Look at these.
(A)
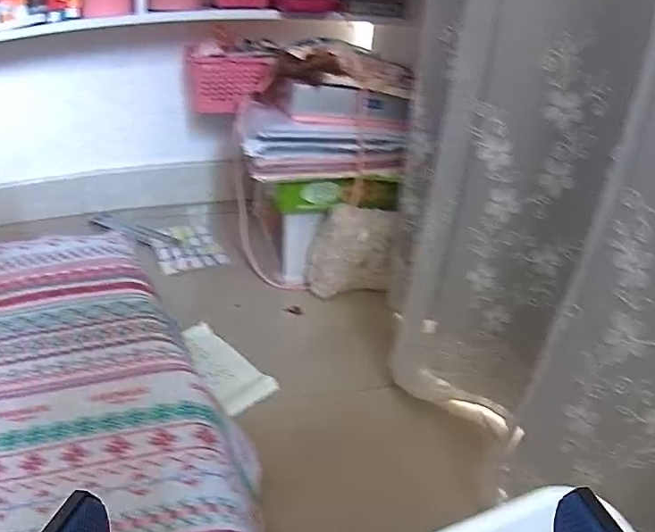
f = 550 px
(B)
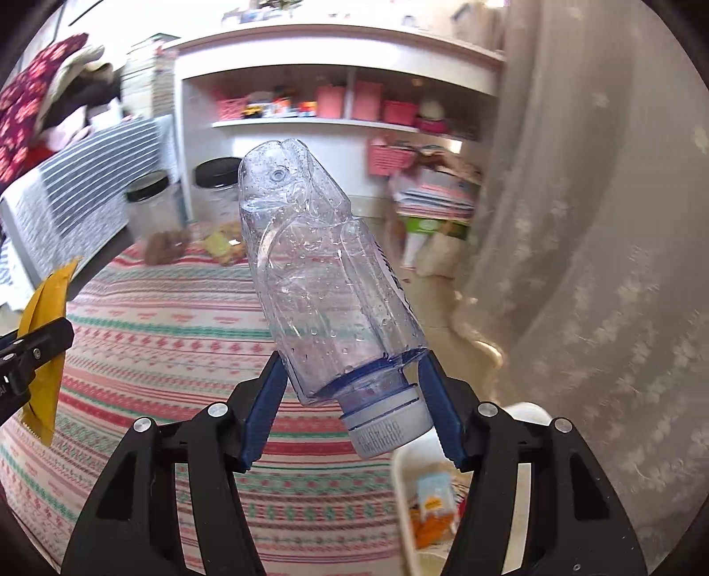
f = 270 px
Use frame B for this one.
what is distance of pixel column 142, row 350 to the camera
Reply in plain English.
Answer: About 0.277 m from the camera.
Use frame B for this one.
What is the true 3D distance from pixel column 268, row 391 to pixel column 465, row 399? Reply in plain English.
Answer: Best guess: 0.067 m.
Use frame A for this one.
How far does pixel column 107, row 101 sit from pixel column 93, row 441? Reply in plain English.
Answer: They're about 0.932 m apart.
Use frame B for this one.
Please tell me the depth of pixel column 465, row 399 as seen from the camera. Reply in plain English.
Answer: Approximately 0.080 m.
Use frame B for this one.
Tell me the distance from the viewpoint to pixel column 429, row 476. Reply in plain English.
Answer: Somewhere near 0.326 m.
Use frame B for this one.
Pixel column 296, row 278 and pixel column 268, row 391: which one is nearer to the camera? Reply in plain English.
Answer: Pixel column 268, row 391 is closer.
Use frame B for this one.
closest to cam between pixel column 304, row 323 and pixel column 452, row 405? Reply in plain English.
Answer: pixel column 452, row 405
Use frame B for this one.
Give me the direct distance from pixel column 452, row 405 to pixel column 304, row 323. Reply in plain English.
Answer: ~0.062 m
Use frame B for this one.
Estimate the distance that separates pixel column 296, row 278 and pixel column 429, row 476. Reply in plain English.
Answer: The distance is about 0.380 m.
